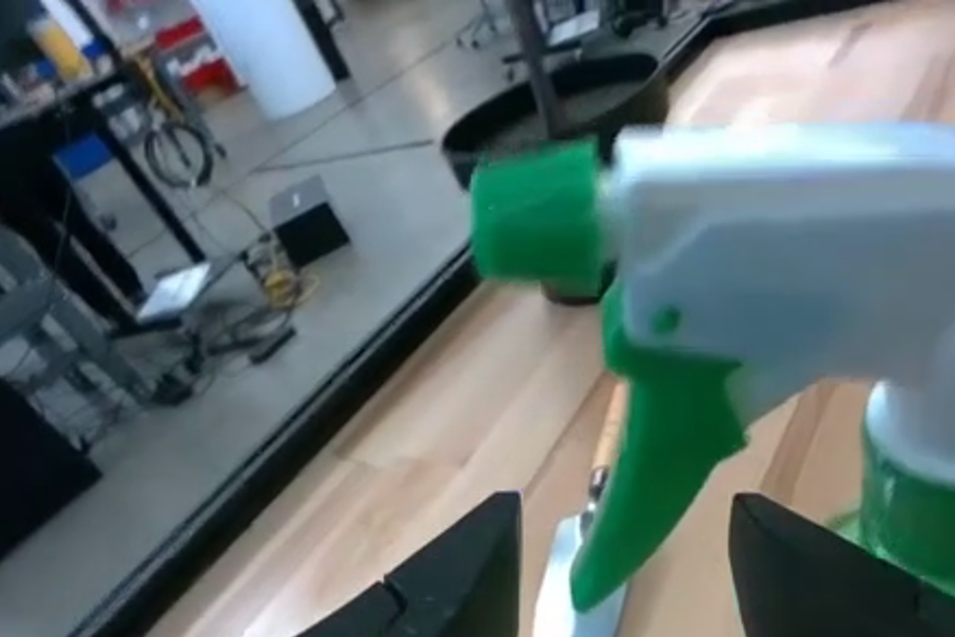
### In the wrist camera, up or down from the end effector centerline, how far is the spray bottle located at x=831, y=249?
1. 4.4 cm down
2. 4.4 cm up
2.

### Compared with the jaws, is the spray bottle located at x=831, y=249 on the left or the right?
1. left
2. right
2.

